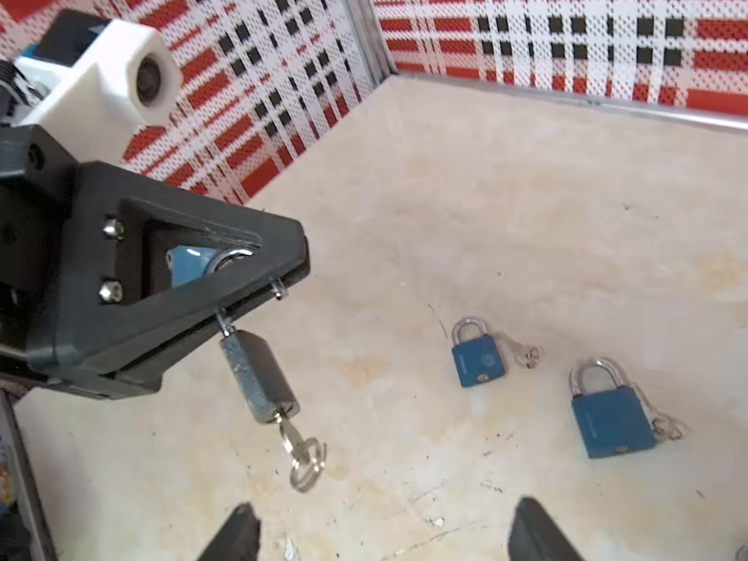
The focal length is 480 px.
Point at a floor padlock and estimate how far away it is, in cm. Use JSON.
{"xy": [614, 426], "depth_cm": 33.1}
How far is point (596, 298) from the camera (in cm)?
41.7
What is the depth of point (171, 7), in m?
0.622
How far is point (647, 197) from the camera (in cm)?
46.8
